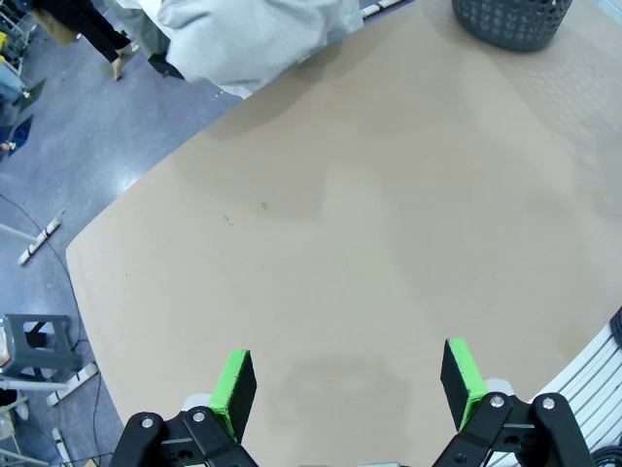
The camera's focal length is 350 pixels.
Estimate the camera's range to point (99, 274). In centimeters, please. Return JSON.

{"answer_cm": 51.4}

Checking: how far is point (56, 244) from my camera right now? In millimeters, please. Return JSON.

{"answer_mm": 1702}

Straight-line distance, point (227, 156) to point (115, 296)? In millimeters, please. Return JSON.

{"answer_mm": 286}

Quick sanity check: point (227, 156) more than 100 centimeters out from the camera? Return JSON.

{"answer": false}

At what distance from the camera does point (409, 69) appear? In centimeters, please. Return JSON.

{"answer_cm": 48.2}

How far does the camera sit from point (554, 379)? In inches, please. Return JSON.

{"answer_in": 12.8}

